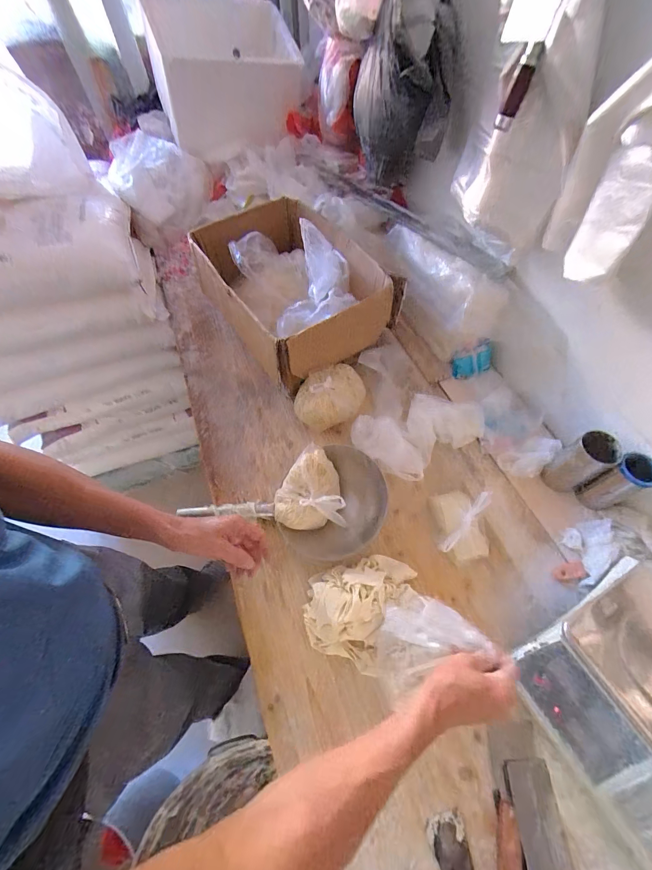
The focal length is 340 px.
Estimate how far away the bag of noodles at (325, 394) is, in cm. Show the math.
Edges: (294, 412), (364, 384)
Physical size ≈ 18.5 cm
Size in the image = √((364 - 294)² + (412 - 384)²) = 75 px
Distance = focal length · physical size / size in the image = 340 · 18.5 / 75 = 83.9 cm
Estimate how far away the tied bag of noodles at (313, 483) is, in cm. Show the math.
Edges: (309, 445), (309, 531)
Physical size ≈ 17.8 cm
Size in the image = 531 - 445 = 86 px
Distance = focal length · physical size / size in the image = 340 · 17.8 / 86 = 70.4 cm
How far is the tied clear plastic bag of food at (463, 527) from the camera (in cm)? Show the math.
Edges: (459, 492), (459, 563)
Physical size ≈ 14.7 cm
Size in the image = 563 - 492 = 71 px
Distance = focal length · physical size / size in the image = 340 · 14.7 / 71 = 70.4 cm
